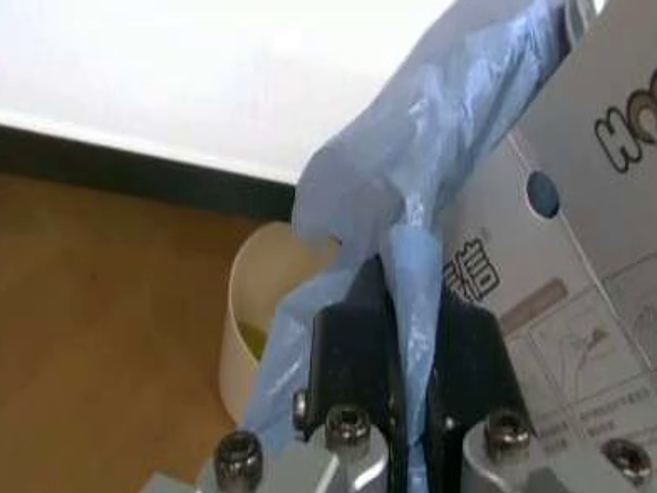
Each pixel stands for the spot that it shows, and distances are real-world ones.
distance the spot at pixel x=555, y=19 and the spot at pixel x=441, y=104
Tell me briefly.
3.4 centimeters or so.

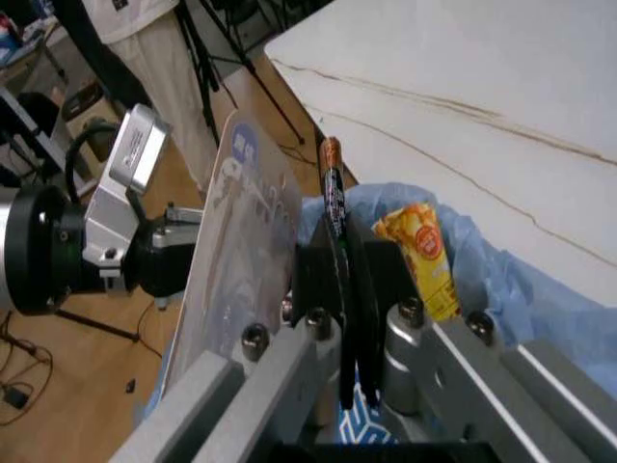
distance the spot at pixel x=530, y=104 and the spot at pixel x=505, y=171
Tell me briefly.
9.7 centimeters or so.

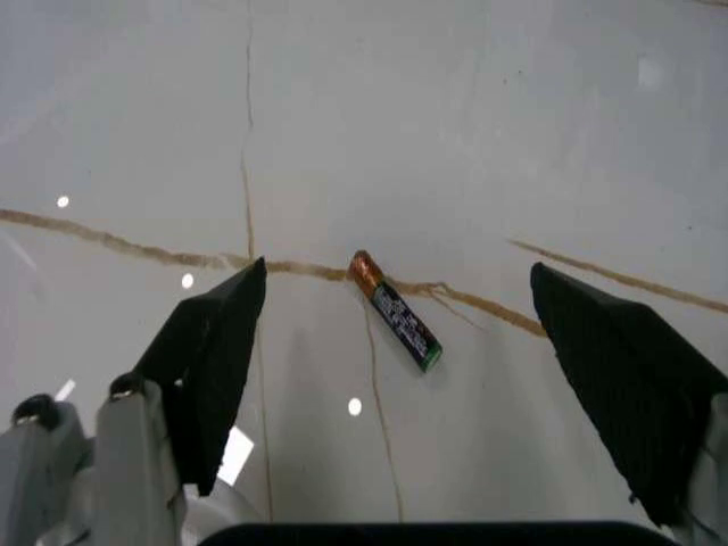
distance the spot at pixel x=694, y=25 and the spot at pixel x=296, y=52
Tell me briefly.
23.5 centimeters or so.

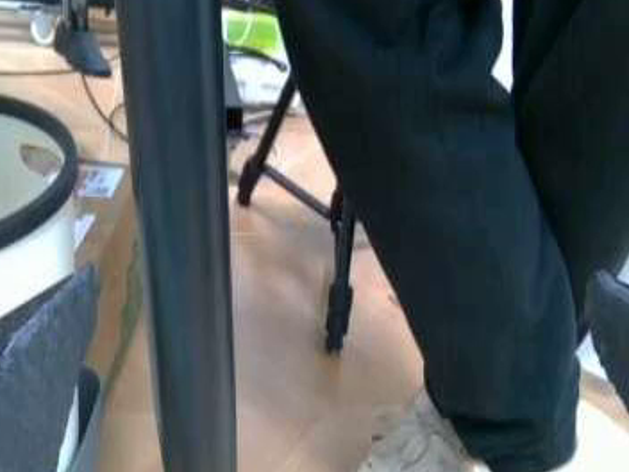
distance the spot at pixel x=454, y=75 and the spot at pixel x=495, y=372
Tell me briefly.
19.8 centimeters or so.

